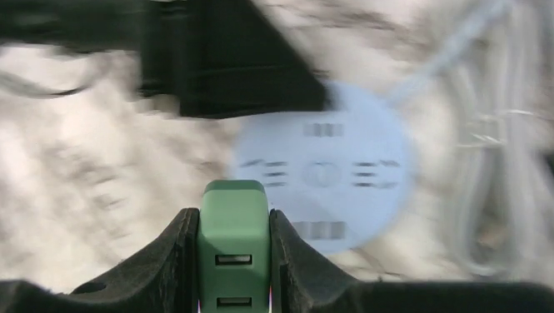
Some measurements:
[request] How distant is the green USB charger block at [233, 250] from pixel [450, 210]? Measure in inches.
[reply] About 7.0 inches
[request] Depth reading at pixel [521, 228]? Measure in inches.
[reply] About 8.9 inches
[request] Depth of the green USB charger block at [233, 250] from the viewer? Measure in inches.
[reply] About 4.5 inches
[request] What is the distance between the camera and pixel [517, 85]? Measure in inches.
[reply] About 9.1 inches
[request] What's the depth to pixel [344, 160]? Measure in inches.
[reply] About 10.1 inches
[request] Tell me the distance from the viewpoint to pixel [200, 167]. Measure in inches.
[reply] About 11.8 inches
